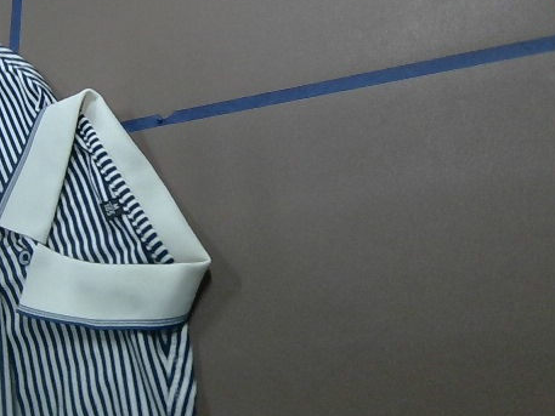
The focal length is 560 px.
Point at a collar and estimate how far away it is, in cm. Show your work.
Position in the image: (64, 289)
Opposite edges: (26, 268), (163, 184)
Size in pixels = √((163 − 26)² + (268 − 184)²) = 161 px
Real size ≈ 11.0 cm
Depth = focal length × real size / size in pixels = 560 × 11.0 / 161 = 38.3 cm
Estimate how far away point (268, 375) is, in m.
0.319
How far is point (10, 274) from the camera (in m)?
0.388
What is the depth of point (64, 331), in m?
0.362
